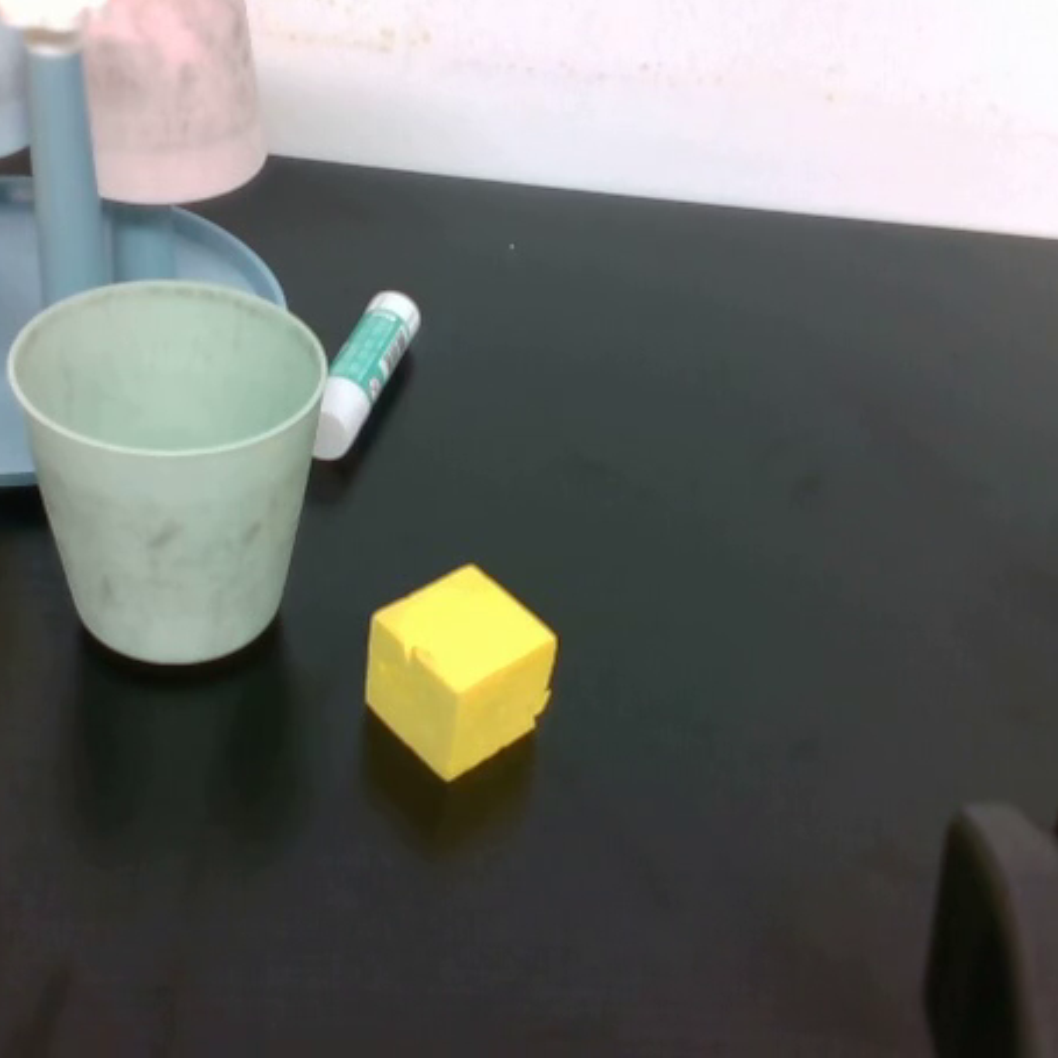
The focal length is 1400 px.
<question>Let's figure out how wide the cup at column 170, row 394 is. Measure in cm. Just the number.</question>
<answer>7.3</answer>
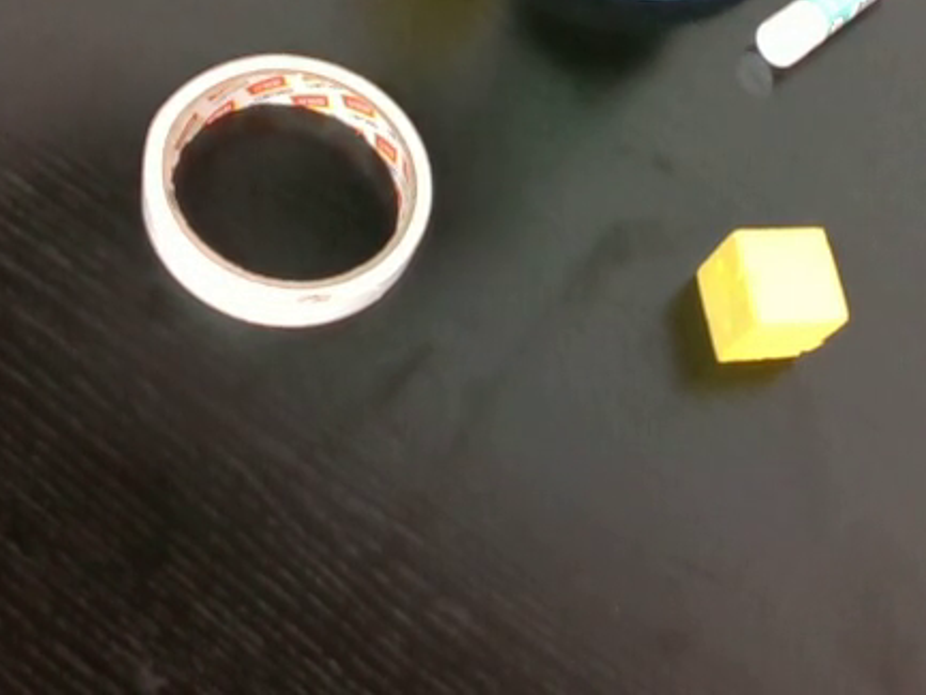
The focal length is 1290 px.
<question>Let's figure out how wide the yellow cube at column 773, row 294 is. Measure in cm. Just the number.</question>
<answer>5.0</answer>
